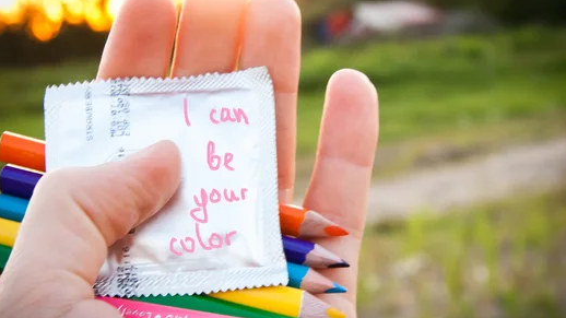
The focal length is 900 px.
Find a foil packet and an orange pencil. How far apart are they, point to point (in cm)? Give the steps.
Foil packet: pixel (210, 183), depth ≈ 22.3 cm
Orange pencil: pixel (289, 213), depth ≈ 22.3 cm
Difference across the image ≈ 2.1 cm
Depth difference = 22.3 - 22.3 = 0.0 cm
Total distance = √(difference across the image² + depth difference²) = √(2.1² + 0.0²) = 2.1 cm
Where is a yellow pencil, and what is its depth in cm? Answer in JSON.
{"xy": [247, 298], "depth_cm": 21.5}
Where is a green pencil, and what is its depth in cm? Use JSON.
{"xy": [186, 302], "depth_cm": 21.3}
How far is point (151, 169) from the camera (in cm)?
20.8
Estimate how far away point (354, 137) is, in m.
0.240
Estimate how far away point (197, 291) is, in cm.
21.5
